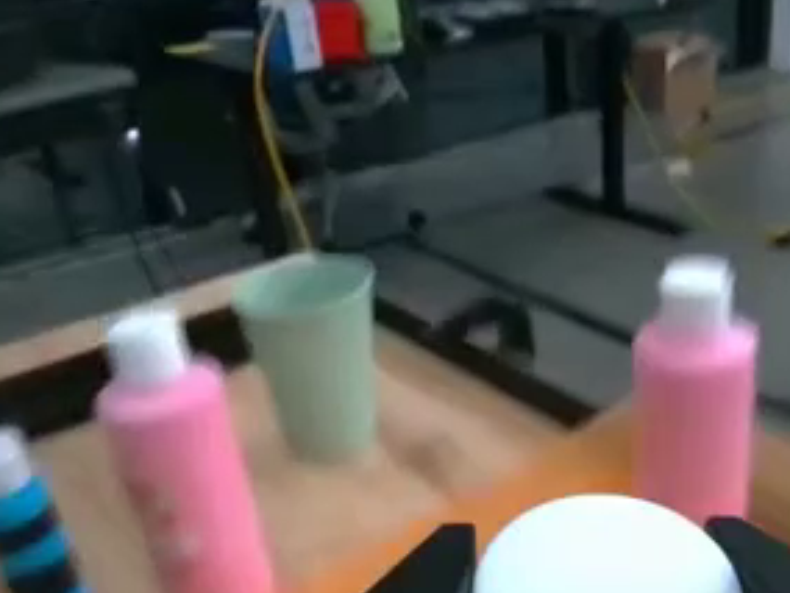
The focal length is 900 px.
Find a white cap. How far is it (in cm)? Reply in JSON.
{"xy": [148, 343], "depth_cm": 35.3}
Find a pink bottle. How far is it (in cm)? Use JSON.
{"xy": [694, 343], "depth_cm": 36.4}
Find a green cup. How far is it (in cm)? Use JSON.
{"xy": [315, 354], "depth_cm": 51.6}
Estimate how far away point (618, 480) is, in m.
0.465
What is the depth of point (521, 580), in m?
0.092
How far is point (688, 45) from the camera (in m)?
4.592
